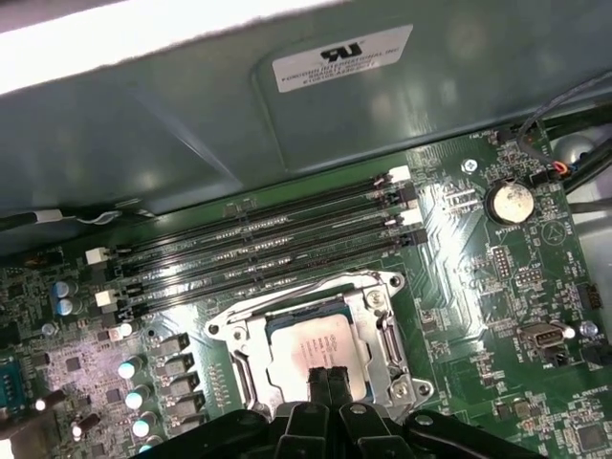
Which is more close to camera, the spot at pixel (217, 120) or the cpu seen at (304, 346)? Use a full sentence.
Of the two, the spot at pixel (217, 120) and the cpu seen at (304, 346), the one nearest the camera is the spot at pixel (217, 120).
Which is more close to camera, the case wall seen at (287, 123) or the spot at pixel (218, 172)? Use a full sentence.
Of the two, the case wall seen at (287, 123) and the spot at pixel (218, 172), the one nearest the camera is the case wall seen at (287, 123).
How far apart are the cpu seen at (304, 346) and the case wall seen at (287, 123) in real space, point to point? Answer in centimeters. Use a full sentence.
Between the cpu seen at (304, 346) and the case wall seen at (287, 123), the distance is 11 cm.
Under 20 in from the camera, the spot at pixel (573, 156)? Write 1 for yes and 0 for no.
1
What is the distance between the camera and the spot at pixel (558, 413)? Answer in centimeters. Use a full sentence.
The spot at pixel (558, 413) has a depth from the camera of 19 cm.
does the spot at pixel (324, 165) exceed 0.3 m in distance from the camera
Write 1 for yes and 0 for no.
0
